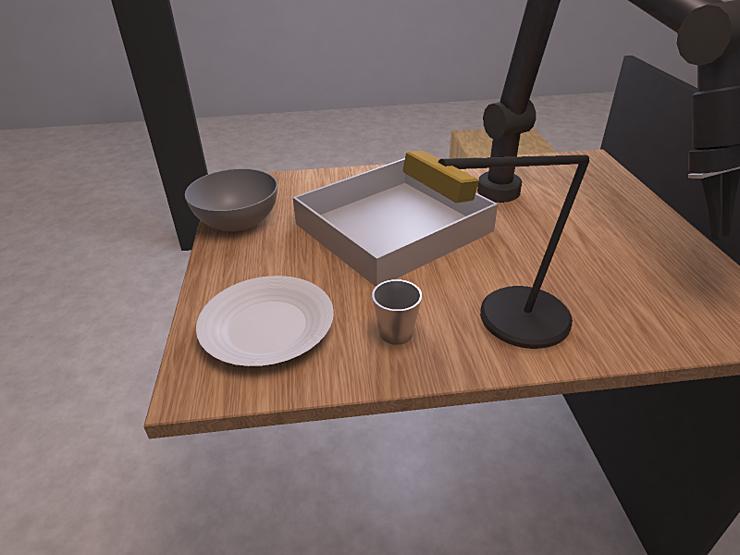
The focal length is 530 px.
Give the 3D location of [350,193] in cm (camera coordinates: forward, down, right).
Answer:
(113.4, -18.0, -4.3)

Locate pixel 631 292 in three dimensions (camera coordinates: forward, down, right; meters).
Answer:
(0.889, 0.026, 0.441)

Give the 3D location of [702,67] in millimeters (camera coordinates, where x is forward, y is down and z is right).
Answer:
(699, -278, 441)

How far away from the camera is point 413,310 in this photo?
0.76 meters

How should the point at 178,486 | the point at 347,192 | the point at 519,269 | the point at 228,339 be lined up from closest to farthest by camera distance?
the point at 228,339
the point at 519,269
the point at 347,192
the point at 178,486

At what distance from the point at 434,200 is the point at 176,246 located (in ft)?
5.57

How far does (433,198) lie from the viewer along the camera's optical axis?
116.0 centimetres

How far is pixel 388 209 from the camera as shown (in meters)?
1.12

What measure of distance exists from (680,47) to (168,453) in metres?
1.58

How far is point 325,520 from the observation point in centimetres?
140.3

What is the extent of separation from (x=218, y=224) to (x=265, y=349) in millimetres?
332

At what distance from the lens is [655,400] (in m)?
1.23

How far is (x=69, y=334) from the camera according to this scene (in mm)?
2007

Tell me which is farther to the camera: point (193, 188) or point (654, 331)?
point (193, 188)

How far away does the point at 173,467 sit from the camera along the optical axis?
153.9cm

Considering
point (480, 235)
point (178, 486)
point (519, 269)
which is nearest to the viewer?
point (519, 269)

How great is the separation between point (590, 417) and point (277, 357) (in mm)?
1150

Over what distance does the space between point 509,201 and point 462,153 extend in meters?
1.44

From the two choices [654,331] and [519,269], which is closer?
[654,331]

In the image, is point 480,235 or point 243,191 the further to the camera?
point 243,191

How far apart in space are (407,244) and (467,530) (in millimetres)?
876

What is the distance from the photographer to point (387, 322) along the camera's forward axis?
2.522 feet

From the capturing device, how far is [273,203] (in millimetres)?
1050
